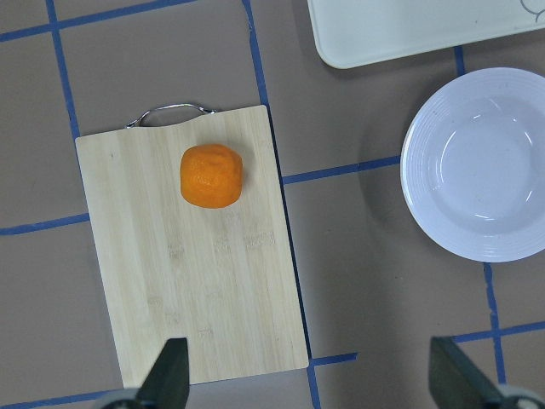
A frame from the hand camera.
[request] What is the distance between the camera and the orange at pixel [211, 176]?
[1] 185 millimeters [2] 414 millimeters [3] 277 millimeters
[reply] [2] 414 millimeters
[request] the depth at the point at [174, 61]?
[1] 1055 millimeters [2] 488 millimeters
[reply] [2] 488 millimeters
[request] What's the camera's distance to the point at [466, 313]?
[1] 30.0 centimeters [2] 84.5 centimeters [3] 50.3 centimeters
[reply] [3] 50.3 centimeters
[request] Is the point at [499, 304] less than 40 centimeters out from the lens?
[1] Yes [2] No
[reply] [2] No
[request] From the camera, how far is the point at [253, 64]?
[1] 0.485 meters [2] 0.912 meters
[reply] [1] 0.485 meters
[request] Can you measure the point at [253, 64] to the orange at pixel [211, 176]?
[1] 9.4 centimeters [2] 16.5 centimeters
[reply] [2] 16.5 centimeters
